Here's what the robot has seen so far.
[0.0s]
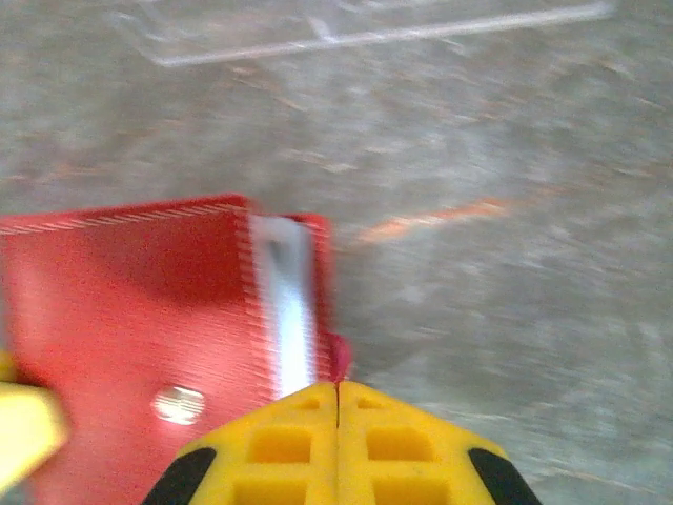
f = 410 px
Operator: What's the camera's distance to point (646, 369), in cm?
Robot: 11.3 centimetres
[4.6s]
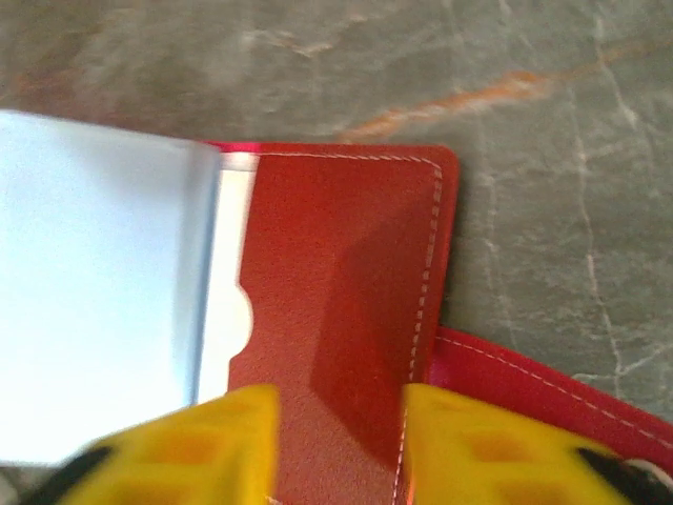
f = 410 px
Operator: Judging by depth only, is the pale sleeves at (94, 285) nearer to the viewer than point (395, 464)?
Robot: no
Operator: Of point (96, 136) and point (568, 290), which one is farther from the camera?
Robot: point (96, 136)
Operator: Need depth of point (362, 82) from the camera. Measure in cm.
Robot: 10.9 centimetres
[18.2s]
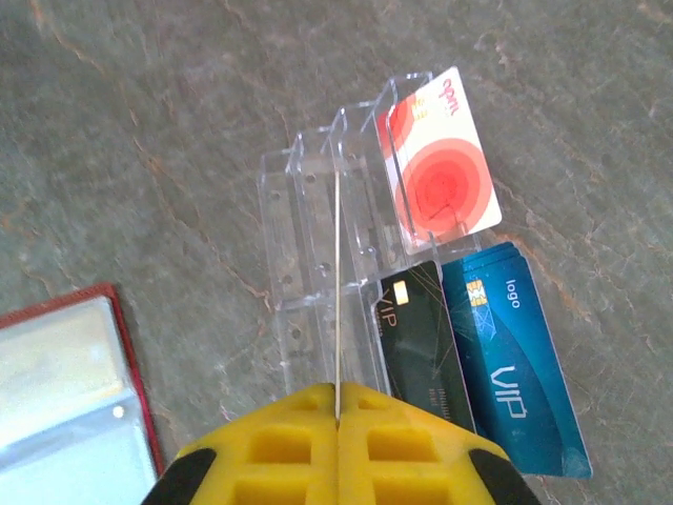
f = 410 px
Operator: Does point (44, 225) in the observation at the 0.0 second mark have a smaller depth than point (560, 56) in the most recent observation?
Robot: yes
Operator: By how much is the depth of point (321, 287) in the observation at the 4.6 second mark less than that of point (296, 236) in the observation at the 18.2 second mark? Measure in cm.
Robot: 18.2 centimetres
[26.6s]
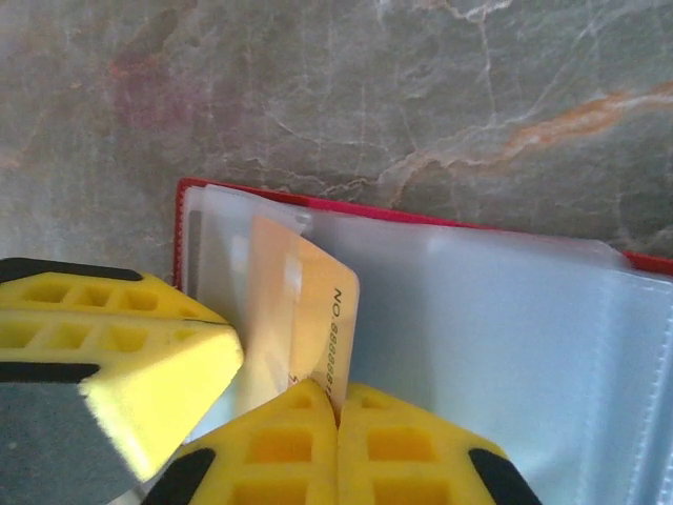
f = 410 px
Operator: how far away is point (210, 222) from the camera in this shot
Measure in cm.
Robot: 12.7 centimetres
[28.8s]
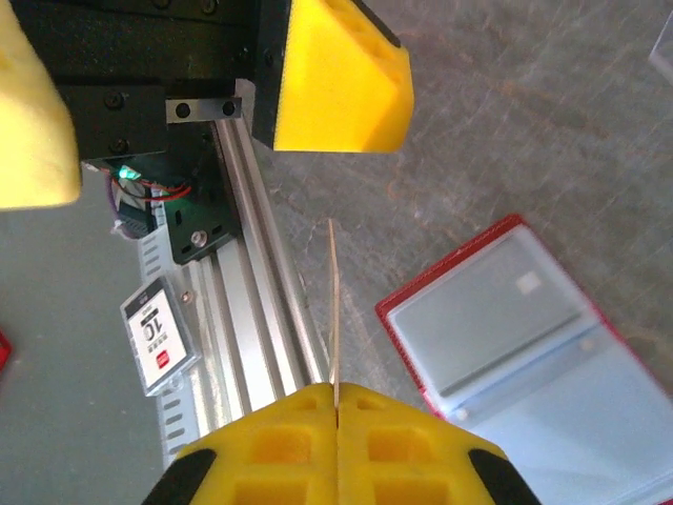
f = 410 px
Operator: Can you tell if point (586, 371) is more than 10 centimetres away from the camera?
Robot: yes
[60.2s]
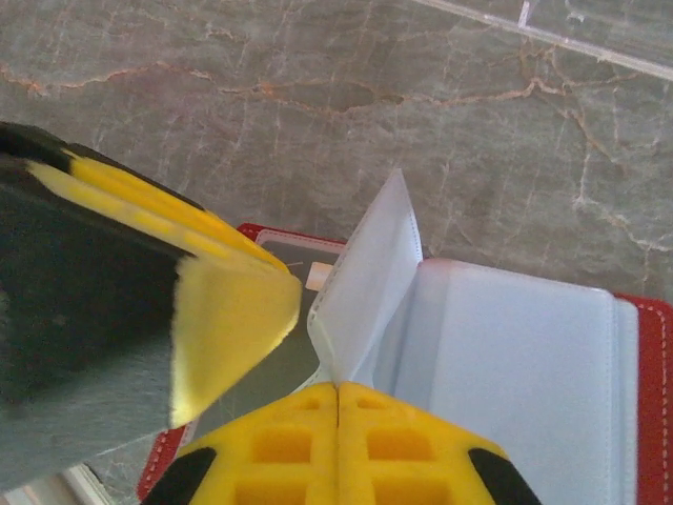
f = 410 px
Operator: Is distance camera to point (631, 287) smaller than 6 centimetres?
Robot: no
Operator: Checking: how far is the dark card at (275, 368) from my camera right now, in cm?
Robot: 15.2 centimetres
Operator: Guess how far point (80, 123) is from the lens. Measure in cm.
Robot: 23.4 centimetres
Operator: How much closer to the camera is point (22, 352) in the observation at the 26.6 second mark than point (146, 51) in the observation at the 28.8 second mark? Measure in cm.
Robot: 3.9 centimetres
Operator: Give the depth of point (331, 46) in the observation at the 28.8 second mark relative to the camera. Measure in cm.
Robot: 12.4 centimetres
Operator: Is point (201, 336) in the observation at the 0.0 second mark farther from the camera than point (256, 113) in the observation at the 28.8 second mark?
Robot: no
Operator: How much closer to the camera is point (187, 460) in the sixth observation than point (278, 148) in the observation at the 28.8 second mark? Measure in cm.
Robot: 9.3 centimetres
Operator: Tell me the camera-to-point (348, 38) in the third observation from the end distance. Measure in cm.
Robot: 10.8 centimetres
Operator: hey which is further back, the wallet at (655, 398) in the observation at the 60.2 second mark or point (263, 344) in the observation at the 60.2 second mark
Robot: the wallet at (655, 398) in the observation at the 60.2 second mark
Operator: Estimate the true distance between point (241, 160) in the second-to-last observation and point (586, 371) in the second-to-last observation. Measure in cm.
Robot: 29.8 centimetres
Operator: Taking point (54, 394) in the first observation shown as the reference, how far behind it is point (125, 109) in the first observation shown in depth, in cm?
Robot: 11.3 centimetres
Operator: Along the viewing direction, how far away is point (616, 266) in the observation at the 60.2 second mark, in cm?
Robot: 14.3 centimetres
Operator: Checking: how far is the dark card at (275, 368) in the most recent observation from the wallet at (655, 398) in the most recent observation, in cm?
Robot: 12.3 centimetres
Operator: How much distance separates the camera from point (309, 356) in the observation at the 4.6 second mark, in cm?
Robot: 10.8 centimetres
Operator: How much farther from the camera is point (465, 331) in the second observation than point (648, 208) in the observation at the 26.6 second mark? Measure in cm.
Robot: 2.4 centimetres
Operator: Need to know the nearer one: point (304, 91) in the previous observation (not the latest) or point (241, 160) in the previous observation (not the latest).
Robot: point (304, 91) in the previous observation (not the latest)
